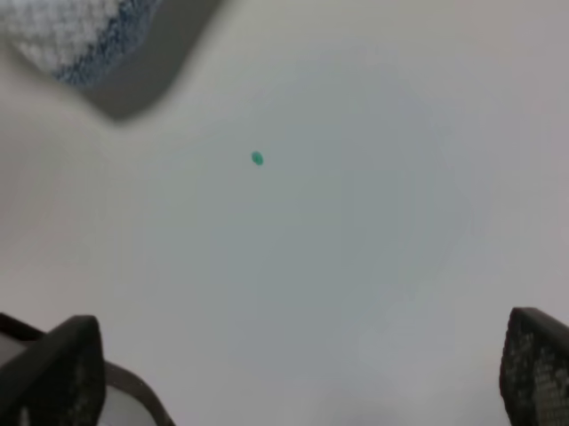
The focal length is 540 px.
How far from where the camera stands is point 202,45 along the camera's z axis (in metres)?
0.327

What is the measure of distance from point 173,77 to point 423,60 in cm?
15.6

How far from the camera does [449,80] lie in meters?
0.348

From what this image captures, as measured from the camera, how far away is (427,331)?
1.178ft

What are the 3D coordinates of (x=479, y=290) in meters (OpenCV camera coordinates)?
(0.128, 0.051, 0.361)

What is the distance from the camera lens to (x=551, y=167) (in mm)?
361

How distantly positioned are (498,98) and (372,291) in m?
0.149

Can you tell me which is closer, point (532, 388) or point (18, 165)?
point (532, 388)

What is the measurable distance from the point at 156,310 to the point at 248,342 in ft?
0.202

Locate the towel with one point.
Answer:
(72, 31)

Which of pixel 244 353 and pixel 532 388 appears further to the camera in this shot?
pixel 244 353

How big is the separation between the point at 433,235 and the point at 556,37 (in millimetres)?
151

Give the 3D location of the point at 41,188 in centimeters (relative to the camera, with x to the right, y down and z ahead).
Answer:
(-14.6, -1.5, 32.6)

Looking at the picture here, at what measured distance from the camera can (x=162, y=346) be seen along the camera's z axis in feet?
1.115

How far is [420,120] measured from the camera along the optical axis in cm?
34.8

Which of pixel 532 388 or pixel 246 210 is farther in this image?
pixel 246 210

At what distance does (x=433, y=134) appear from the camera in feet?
1.147

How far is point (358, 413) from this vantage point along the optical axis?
1.171 ft
